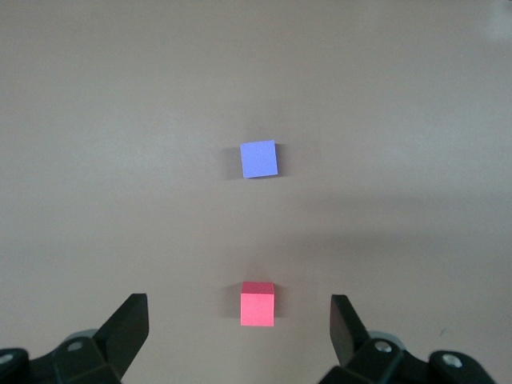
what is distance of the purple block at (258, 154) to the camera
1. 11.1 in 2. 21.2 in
2.
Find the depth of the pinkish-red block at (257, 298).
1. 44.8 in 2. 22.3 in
2.
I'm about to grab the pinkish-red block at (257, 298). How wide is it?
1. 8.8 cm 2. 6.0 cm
2.
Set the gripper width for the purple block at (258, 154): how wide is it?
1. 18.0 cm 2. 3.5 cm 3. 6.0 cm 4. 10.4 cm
3.
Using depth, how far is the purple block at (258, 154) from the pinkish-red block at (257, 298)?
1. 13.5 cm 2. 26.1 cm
2.
